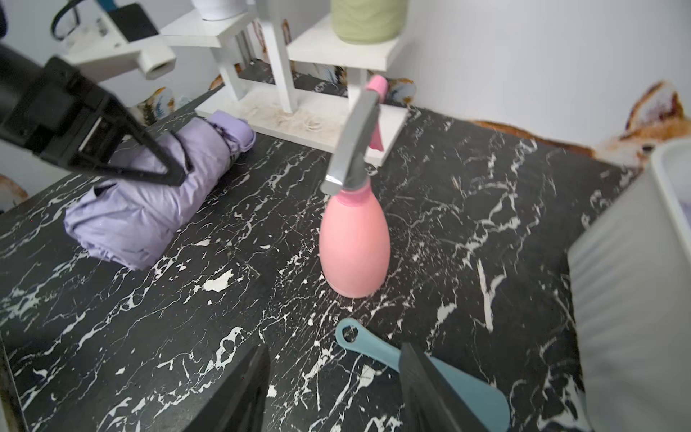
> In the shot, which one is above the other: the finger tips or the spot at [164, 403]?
the finger tips
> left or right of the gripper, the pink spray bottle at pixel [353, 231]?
right
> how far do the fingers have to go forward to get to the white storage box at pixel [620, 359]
about 7 cm
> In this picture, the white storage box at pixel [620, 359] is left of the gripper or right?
right
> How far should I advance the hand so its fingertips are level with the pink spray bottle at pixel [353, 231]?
about 13 cm
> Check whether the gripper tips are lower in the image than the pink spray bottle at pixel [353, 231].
yes
